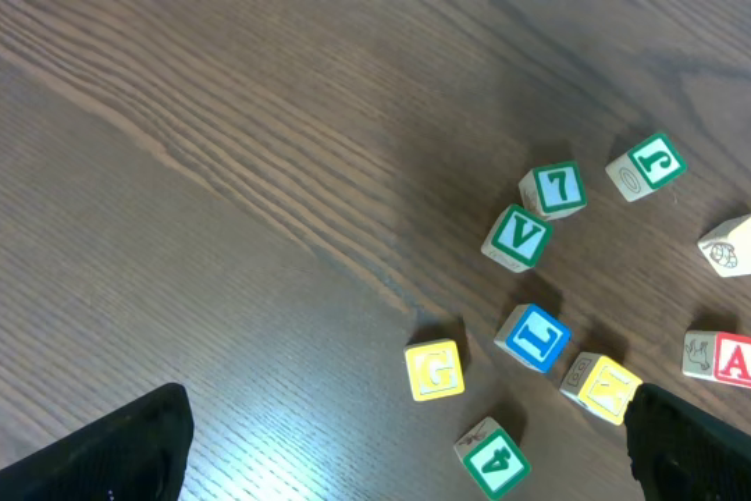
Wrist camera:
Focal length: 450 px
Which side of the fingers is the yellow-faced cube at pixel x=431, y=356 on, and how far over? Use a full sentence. Measured left/right from the fingertips, the yellow-faced cube at pixel x=431, y=356 sits 1.6 cm right.
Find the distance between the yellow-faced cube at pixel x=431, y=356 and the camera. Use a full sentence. Relative to the camera, the yellow-faced cube at pixel x=431, y=356 sits at a depth of 26.3 cm.
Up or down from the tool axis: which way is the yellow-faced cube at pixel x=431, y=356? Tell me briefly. Move the gripper down.
